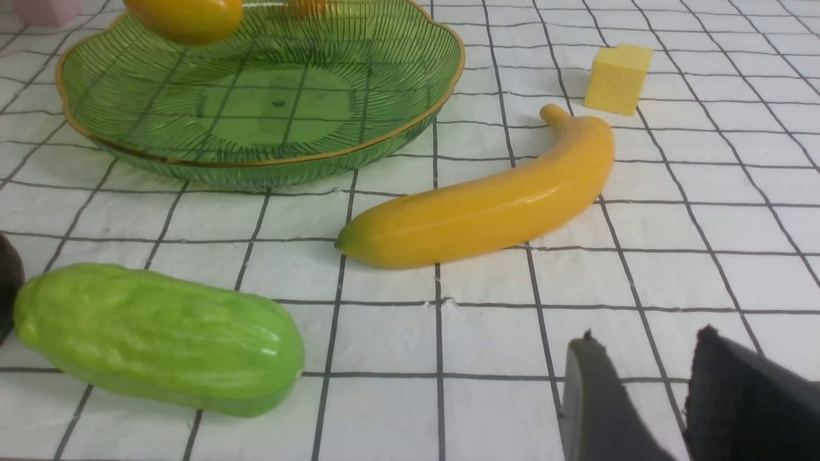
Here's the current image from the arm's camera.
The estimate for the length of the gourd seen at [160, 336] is 11 centimeters.
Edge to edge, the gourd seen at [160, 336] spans 5 centimeters.
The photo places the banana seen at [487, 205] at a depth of 29 centimeters.
